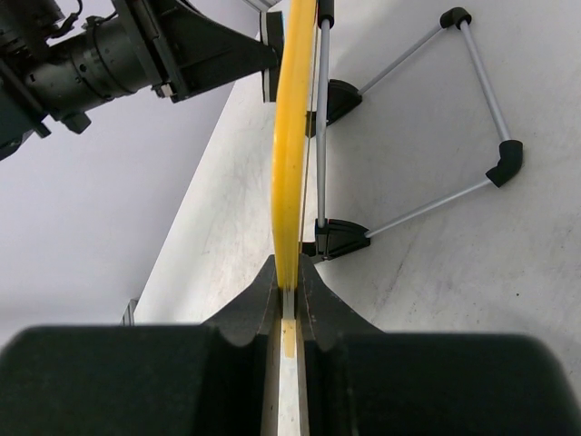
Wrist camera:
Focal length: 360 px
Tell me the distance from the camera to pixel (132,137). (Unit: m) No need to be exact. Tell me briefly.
Roughly 0.72 metres.
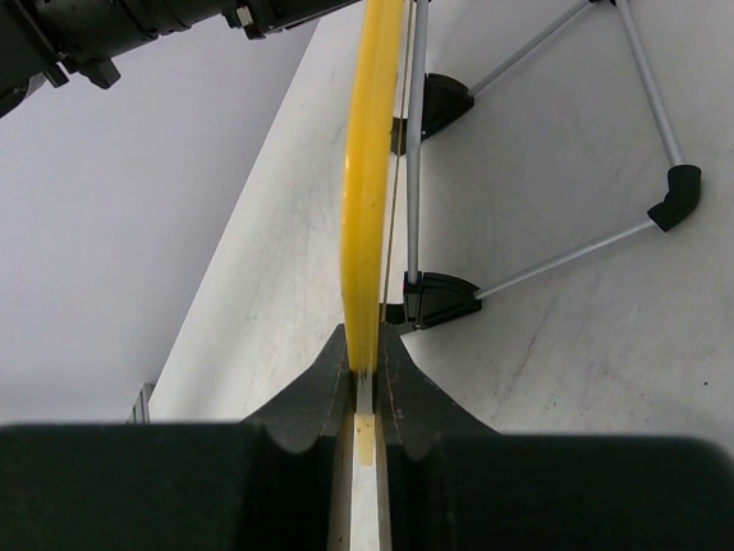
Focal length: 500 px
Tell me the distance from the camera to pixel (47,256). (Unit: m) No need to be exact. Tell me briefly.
Roughly 0.70 metres.
